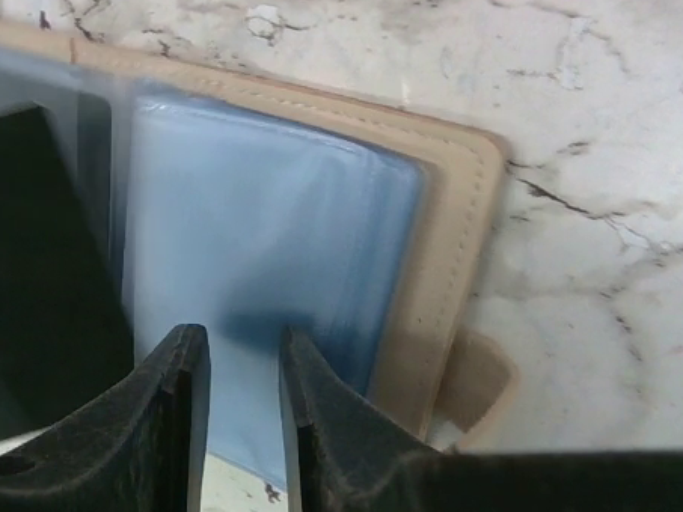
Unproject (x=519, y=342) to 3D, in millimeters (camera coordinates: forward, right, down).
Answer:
(137, 35, 18)

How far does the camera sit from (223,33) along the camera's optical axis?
137 mm

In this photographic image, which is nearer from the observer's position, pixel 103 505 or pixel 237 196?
pixel 103 505

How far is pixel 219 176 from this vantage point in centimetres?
14.2

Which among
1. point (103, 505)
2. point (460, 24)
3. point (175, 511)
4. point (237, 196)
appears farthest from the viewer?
point (237, 196)

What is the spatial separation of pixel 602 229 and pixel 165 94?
0.307ft

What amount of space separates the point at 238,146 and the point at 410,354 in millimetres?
58

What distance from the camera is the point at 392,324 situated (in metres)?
0.14

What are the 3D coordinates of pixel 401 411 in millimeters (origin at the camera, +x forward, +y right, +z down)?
(150, 13, 35)

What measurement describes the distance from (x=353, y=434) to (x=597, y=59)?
2.97 inches

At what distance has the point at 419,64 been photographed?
0.12m

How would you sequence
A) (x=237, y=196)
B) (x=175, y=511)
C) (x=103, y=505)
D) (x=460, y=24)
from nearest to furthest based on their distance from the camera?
(x=103, y=505) < (x=175, y=511) < (x=460, y=24) < (x=237, y=196)

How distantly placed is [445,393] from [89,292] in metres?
0.09

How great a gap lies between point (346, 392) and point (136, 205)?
78 mm

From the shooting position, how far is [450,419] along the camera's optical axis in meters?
0.15

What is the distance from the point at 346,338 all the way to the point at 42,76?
0.10 metres

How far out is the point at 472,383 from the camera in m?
0.14

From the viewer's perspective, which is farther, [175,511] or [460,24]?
[460,24]

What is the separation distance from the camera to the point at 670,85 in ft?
0.37

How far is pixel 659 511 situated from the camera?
33mm

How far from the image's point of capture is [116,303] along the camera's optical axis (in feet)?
0.51

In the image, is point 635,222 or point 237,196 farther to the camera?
point 237,196

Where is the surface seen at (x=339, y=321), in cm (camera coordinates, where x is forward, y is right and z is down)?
(14.3, -0.1, 1.4)
